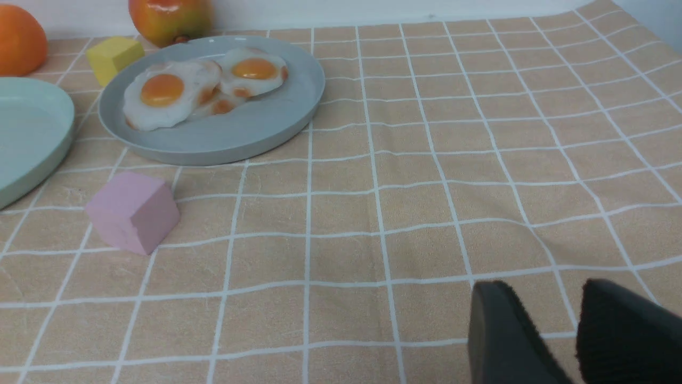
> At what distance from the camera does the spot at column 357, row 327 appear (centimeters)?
25.5cm.
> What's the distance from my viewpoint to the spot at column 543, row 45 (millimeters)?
491mm.
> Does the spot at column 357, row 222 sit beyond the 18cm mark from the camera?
Yes.
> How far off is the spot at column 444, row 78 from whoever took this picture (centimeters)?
44.8cm.
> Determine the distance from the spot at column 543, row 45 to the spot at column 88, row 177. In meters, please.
0.433m.
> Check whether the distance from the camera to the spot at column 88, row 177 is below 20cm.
No.
